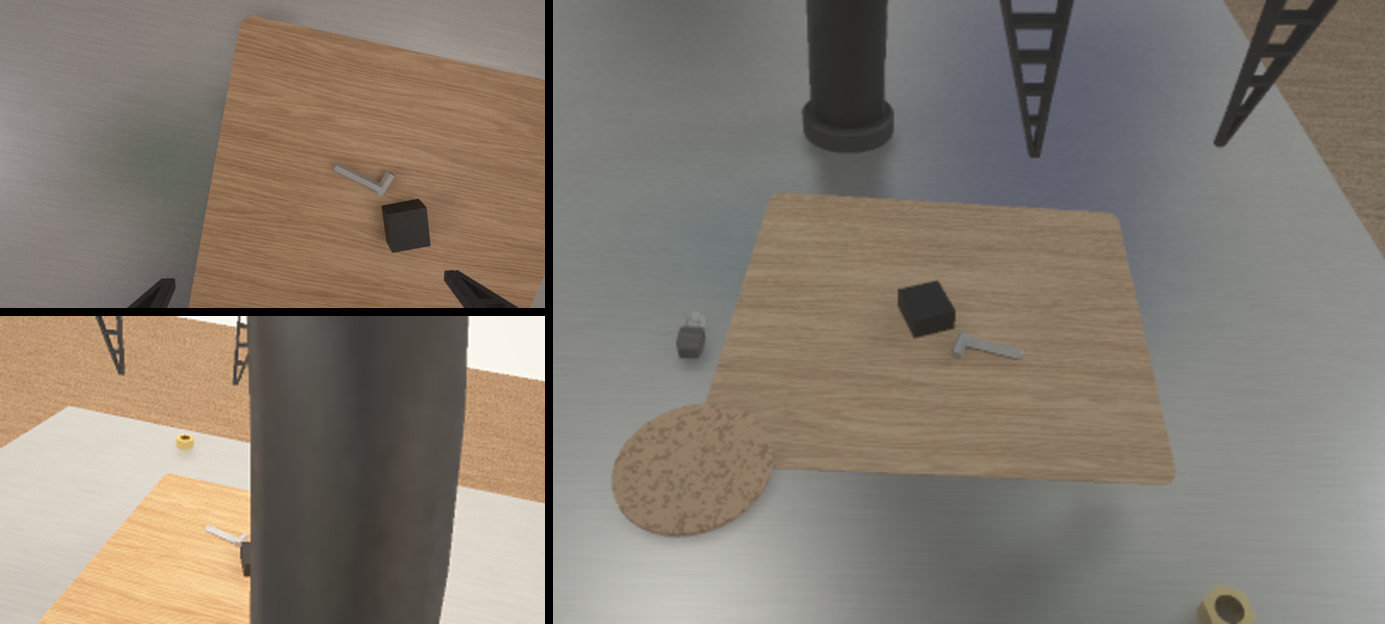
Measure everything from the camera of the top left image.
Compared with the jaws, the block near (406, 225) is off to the right.
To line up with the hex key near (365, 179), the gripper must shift right.
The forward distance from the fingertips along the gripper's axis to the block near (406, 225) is 17 centimeters.
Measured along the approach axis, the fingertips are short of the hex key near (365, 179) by 18 centimeters.
